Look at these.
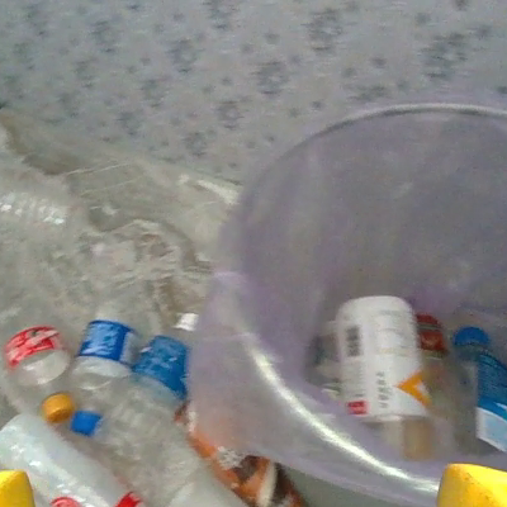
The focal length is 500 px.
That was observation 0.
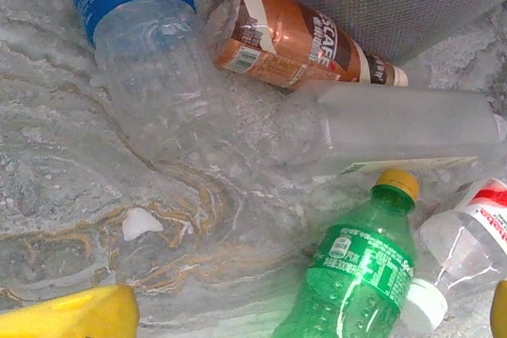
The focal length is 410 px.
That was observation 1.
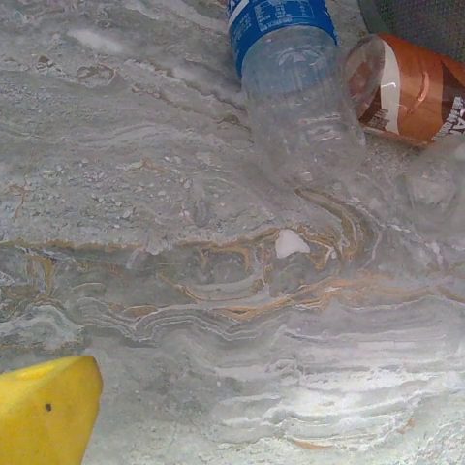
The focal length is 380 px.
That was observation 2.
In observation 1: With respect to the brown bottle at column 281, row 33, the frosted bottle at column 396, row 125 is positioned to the right in the frame.
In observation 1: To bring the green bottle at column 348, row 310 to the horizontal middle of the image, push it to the left.
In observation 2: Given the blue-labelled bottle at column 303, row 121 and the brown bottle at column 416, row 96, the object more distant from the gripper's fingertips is the brown bottle.
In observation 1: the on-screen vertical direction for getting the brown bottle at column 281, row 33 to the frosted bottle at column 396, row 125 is down
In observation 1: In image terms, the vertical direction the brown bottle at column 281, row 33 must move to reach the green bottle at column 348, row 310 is down.
